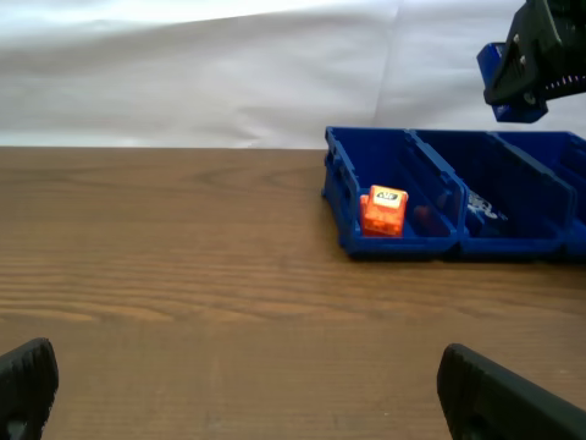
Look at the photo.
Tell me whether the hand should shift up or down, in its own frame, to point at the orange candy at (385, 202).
Down.
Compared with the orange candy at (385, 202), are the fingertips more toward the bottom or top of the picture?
Bottom.
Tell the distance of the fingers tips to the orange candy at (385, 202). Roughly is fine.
About 33 centimeters.
